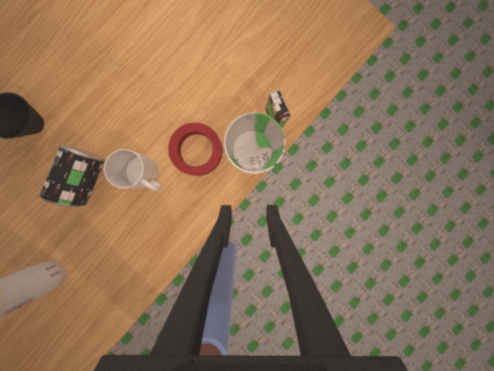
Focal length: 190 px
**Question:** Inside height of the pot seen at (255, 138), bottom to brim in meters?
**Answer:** 0.07

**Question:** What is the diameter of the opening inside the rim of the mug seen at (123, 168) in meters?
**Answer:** 0.07

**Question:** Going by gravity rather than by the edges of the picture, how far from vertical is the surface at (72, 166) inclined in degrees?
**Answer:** 64

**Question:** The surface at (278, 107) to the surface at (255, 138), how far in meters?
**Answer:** 0.09

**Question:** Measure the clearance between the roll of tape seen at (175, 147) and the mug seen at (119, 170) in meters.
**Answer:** 0.04

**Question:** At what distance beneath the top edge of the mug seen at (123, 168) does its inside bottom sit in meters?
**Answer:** 0.07

